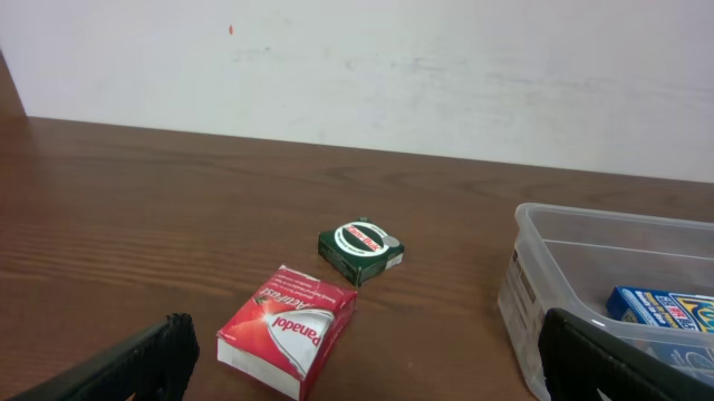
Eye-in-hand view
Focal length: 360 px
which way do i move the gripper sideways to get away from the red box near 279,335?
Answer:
right
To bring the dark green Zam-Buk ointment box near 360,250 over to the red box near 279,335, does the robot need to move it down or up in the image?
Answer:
down
